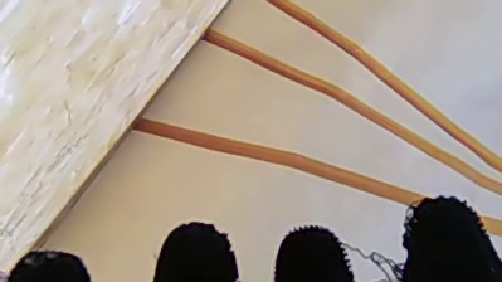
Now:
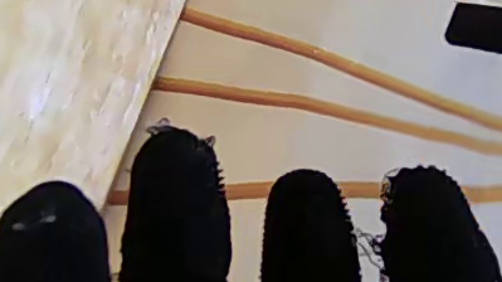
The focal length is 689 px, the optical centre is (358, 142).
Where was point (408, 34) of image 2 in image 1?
[443, 60]
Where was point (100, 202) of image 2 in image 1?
[128, 121]
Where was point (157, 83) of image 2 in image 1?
[207, 34]
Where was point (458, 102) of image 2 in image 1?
[470, 133]
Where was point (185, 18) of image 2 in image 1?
out of view
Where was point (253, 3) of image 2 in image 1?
out of view
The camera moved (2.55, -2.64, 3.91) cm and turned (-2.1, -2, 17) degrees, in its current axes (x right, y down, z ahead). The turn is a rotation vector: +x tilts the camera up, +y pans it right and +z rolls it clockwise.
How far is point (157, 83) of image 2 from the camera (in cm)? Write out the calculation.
Same point in image 1: (207, 34)
Lens distortion: small
Without the rotation = (207, 34) rotated by (2.1, 2, -17) degrees = (202, 55)
Disparity in x = 202 - 157 = 45 px
Pixels from centre = 202 - 358 = -156 px
Depth = (focal length · move right - pixels from centre · move ahead) / disparity = (689 · 2.55 - (-156) · 3.91) / 45 = (1756.95 - (-609.96)) / 45 = 2366.91 / 45 = 52.6 cm
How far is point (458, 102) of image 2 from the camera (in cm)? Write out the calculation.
Same point in image 1: (470, 133)
Lens distortion: small
Without the rotation = (470, 133) rotated by (2.1, 2, -17) degrees = (483, 72)
Disparity in y = 72 - 102 = -30 px
Pixels from centre = 72 - 142 = -70 px
Depth = (focal length · move down - pixels from centre · move ahead) / disparity = (689 · (-2.64) - (-70) · 3.91) / (-30) = (-1818.96 - (-273.7)) / (-30) = -1545.26 / (-30) = 51.5 cm
